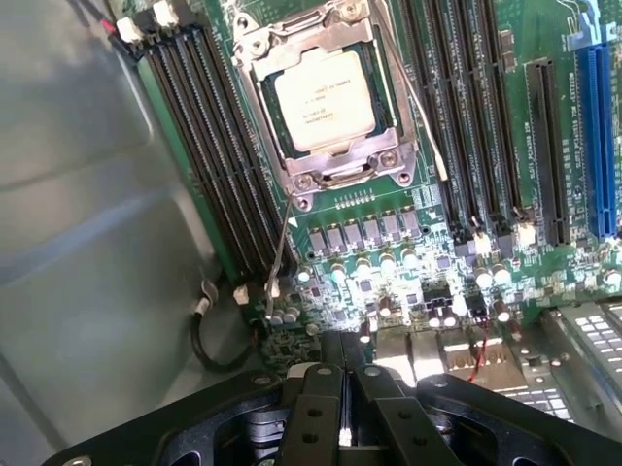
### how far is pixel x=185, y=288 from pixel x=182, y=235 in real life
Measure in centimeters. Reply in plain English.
The real-world distance between pixel x=182, y=235 and pixel x=185, y=288 is approximately 3.1 cm.

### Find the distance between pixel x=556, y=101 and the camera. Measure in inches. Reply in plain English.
Measured from the camera, pixel x=556, y=101 is 6.8 in away.

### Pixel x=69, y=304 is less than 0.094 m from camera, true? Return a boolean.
False

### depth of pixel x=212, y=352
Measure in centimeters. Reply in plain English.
The distance between the lens and pixel x=212, y=352 is 21.4 cm.

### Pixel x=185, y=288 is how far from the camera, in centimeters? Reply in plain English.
Pixel x=185, y=288 is at a depth of 21.1 cm.

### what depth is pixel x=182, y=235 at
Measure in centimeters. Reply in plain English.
The estimated depth of pixel x=182, y=235 from the camera is 21.9 cm.

